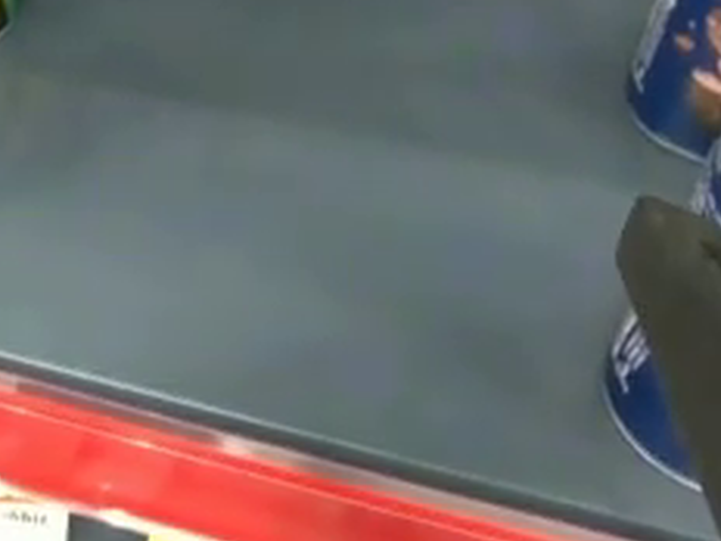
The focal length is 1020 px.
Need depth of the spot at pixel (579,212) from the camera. 38.3cm.
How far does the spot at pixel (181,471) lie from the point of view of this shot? 31.7cm.
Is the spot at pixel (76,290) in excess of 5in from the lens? Yes.
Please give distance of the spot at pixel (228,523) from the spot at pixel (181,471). 2.4cm.
